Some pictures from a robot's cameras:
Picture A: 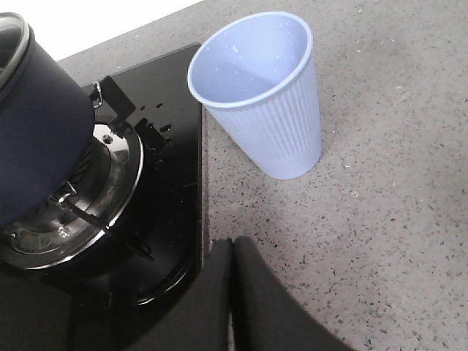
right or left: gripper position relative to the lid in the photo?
right
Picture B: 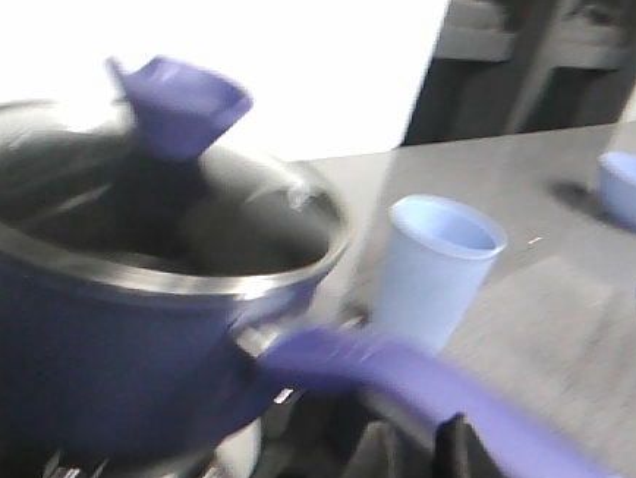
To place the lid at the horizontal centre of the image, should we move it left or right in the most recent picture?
right
